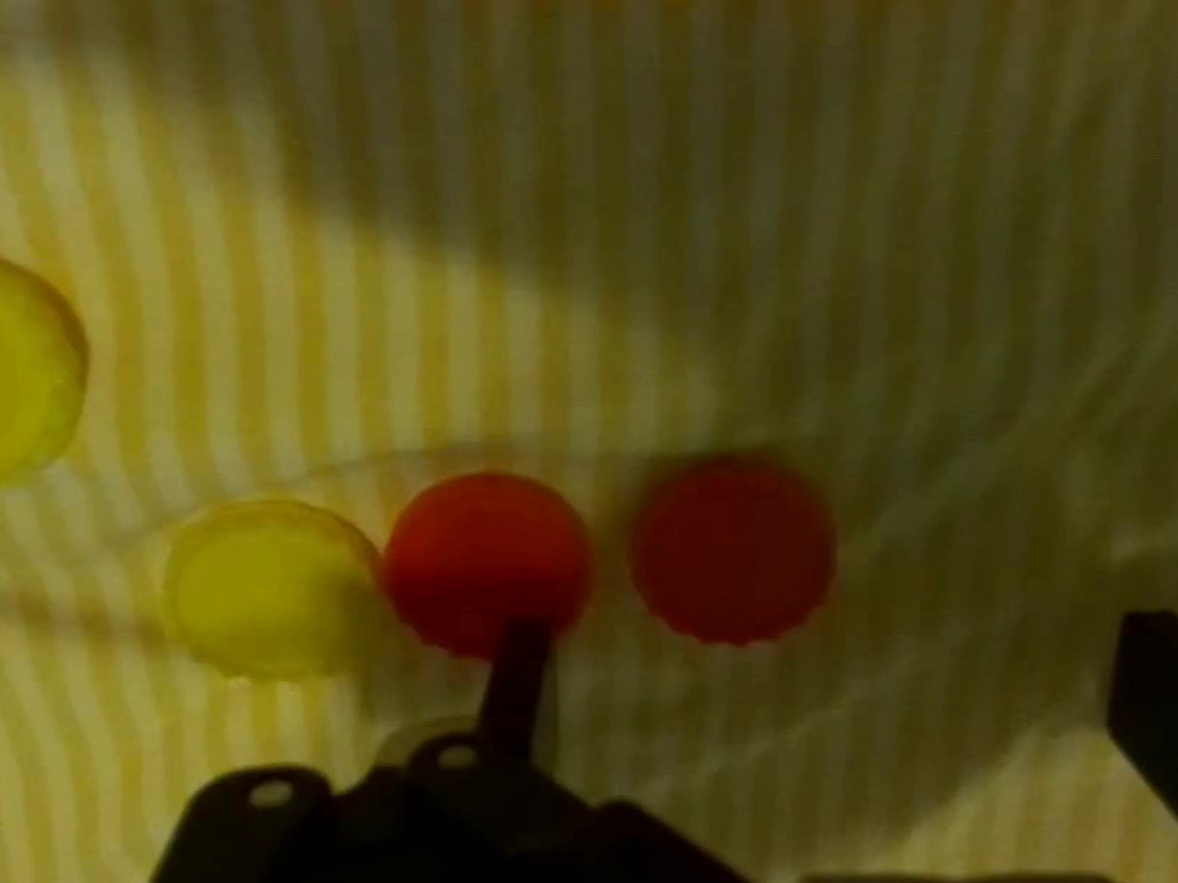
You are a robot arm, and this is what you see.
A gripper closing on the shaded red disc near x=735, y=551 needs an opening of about 3.0 centimetres.
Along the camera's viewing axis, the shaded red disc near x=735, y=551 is 15.2 centimetres out.
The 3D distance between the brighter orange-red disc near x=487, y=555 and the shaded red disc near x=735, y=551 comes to 3.6 centimetres.
